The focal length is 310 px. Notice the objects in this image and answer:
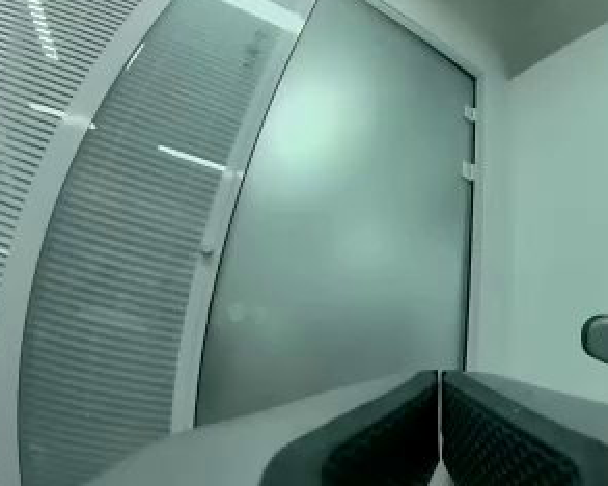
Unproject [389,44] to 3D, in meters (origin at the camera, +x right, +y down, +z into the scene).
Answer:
(0.288, -0.808, 1.111)

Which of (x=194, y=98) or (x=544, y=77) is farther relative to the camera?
(x=544, y=77)

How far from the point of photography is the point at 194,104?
0.85 meters

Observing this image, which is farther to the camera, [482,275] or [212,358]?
[482,275]

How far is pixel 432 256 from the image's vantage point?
1.02 m

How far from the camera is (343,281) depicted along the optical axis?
2.989 feet

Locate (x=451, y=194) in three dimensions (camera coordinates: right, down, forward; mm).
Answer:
(549, -189, 1095)

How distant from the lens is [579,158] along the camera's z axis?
0.87 meters

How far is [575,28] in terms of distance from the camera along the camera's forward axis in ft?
3.65

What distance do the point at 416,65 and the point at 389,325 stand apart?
1.05 metres

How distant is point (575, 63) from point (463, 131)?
0.68m

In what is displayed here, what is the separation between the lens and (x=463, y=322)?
1020 millimetres

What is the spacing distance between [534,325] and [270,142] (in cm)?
114.4

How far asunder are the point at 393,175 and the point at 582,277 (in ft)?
2.60

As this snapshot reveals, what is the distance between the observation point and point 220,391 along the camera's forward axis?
773mm

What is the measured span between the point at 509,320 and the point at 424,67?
3.789 feet

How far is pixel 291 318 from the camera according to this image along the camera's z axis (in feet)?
2.79

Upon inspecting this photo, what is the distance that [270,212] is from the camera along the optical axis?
34.72 inches

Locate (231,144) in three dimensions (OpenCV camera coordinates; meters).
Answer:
(-0.204, -0.259, 0.872)

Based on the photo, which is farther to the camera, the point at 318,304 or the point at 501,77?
the point at 501,77

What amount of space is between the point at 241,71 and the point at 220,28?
0.566 feet
